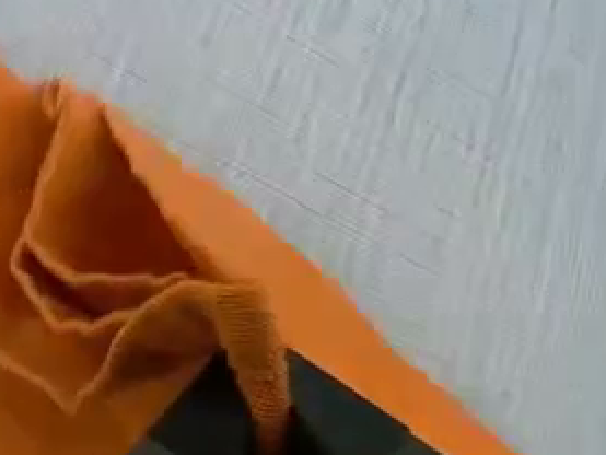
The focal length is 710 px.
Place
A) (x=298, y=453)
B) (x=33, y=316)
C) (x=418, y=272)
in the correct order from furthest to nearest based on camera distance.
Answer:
(x=418, y=272), (x=33, y=316), (x=298, y=453)

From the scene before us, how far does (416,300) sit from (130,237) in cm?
12.3

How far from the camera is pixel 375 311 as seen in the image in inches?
10.29

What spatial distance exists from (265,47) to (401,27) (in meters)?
0.065

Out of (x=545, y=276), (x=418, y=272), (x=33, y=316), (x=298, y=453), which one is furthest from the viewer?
(x=545, y=276)

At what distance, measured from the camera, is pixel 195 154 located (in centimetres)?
22.8

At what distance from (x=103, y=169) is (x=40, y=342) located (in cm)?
5.0

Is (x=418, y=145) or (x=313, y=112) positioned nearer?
(x=313, y=112)

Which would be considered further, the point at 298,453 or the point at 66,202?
the point at 66,202

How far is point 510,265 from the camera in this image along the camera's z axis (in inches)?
11.91

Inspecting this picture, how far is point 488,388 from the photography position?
28.7 cm

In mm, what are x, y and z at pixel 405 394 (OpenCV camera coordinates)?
(34, 57, 248)

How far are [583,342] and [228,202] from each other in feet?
0.584

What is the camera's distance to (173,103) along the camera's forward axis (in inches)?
8.91

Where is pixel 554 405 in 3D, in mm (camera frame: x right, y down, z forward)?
(101, 73, 305)

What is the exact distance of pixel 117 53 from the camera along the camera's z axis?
21.8cm

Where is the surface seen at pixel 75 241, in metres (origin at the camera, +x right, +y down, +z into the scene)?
(-0.061, 0.004, 0.184)

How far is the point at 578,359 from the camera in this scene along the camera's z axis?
0.317 meters

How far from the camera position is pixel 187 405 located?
0.263 ft

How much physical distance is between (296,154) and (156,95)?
5.5cm

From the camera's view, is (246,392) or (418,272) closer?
(246,392)

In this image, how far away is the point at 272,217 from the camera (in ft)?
0.796

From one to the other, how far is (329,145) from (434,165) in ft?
0.163
